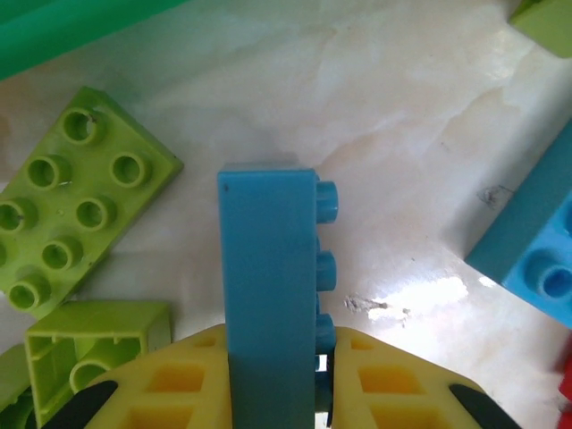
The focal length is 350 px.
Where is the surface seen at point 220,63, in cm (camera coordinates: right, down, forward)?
(-1.7, -4.3, 9.8)

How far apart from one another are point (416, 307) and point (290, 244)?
66mm

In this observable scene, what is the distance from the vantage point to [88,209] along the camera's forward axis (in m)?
0.10

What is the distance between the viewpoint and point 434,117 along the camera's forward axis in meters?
0.10

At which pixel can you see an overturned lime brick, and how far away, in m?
(89,344), 0.099 m

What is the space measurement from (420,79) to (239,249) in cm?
7.2

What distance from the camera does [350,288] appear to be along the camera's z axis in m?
0.11

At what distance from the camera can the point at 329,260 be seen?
7.6cm

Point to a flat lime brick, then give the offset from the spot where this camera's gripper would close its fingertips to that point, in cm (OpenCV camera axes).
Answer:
(71,232), offset (-5.9, -3.0, 0.4)

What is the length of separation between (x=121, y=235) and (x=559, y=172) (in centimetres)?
12.1

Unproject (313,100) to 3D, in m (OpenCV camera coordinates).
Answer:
(0.009, -0.033, 0.099)

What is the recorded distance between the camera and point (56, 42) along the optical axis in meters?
0.07

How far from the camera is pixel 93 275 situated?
111mm

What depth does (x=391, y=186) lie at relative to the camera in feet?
0.34

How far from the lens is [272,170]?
63 mm

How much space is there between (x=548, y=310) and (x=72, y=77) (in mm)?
144

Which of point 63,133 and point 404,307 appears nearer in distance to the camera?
point 63,133
